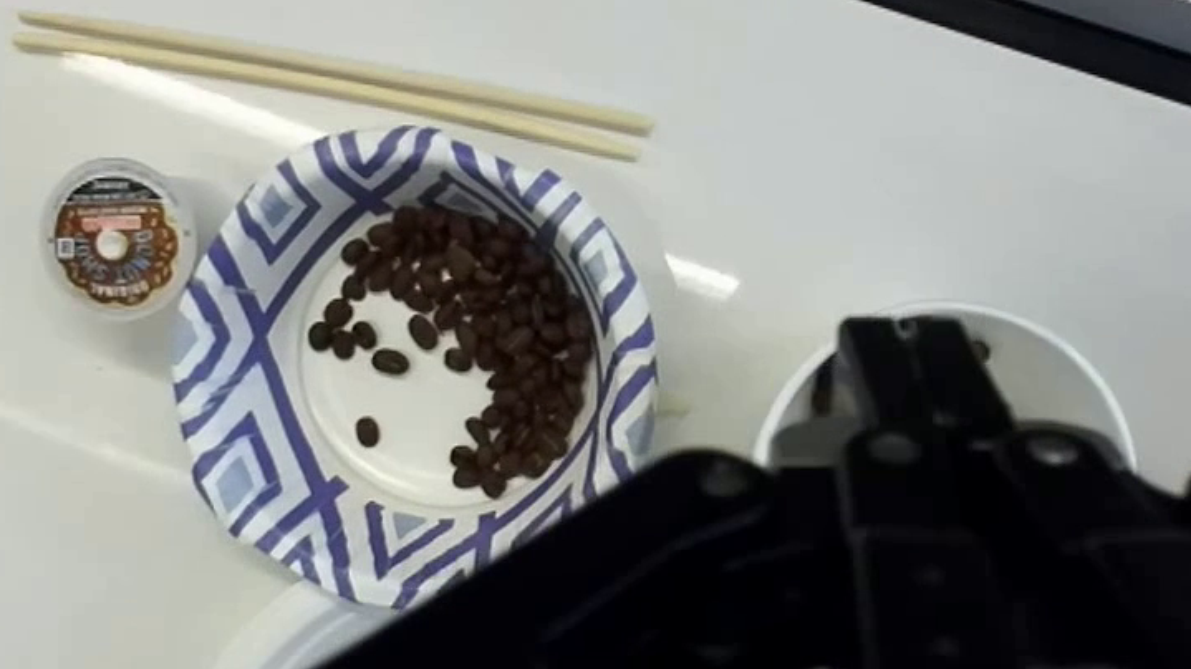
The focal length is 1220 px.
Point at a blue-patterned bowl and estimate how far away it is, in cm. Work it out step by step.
Location: (355, 509)
Endpoints: (193, 478), (605, 227)
Apparent span = sqrt((605 - 193)**2 + (478 - 227)**2) = 482 px
Real span ~ 15.2 cm
Depth = focal length * real span / apparent span = 1220 * 15.2 / 482 = 38.5 cm
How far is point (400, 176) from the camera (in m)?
0.376
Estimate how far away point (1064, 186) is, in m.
0.382
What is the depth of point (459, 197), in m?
0.389
